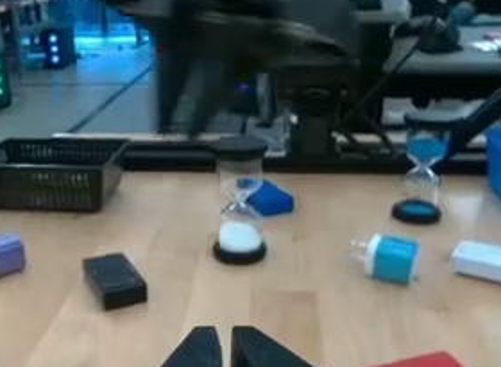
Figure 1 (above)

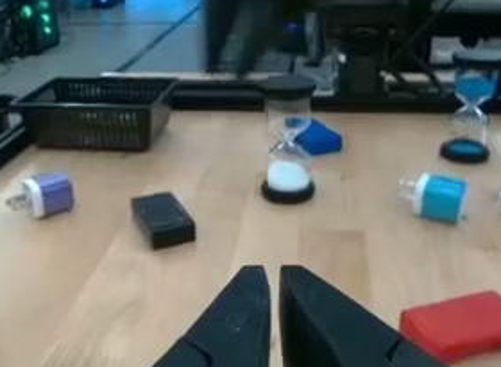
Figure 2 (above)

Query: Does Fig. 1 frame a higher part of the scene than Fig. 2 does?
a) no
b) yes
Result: b) yes
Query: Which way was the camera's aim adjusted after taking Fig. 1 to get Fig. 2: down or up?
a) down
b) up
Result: a) down
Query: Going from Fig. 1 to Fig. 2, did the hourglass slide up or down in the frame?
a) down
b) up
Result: b) up
